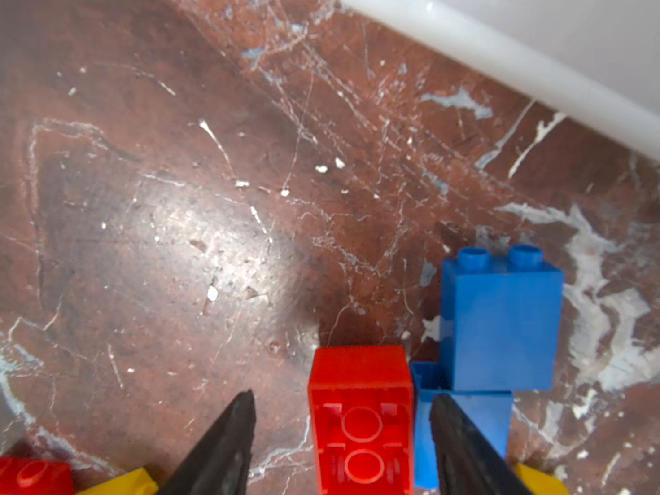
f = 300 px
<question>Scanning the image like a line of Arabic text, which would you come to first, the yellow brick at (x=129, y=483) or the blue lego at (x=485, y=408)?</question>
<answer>the blue lego</answer>
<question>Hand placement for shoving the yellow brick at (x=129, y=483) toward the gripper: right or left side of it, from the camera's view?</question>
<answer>left</answer>
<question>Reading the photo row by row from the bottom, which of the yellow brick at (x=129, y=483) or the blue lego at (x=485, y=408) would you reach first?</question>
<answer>the yellow brick</answer>
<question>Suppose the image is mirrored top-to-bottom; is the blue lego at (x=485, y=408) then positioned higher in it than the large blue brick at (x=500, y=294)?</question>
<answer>yes</answer>
